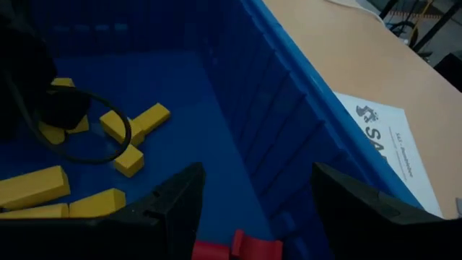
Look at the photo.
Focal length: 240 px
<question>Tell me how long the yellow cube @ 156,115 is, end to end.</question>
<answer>0.052 m.</answer>
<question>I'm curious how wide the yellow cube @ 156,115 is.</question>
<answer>0.032 m.</answer>
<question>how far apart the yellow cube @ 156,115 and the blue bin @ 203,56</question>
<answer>0.178 m.</answer>
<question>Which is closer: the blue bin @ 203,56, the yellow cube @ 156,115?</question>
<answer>The yellow cube.</answer>
